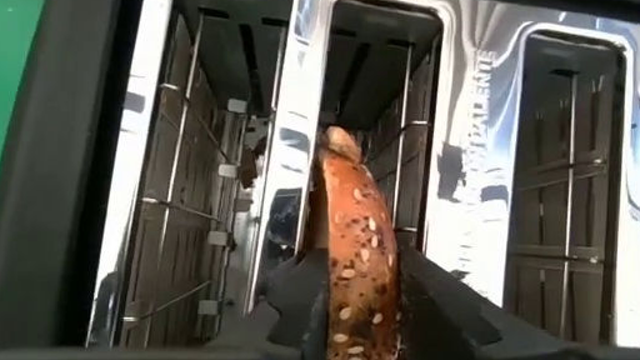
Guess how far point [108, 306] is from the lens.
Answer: About 10 cm.
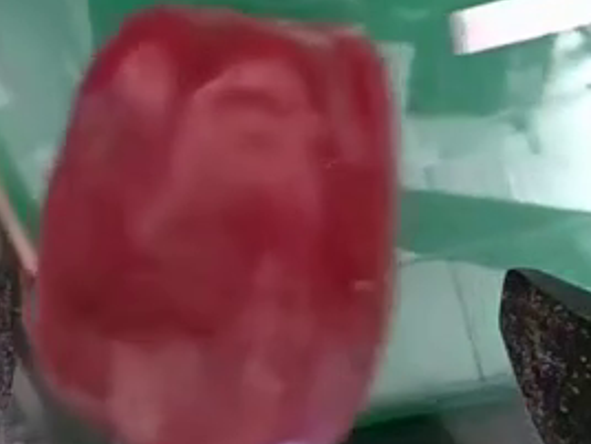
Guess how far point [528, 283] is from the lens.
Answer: About 11 cm.
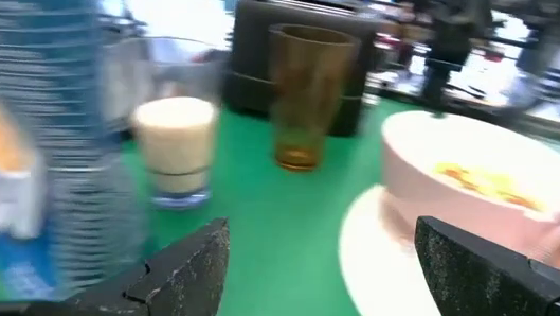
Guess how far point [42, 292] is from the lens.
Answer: About 17 cm.
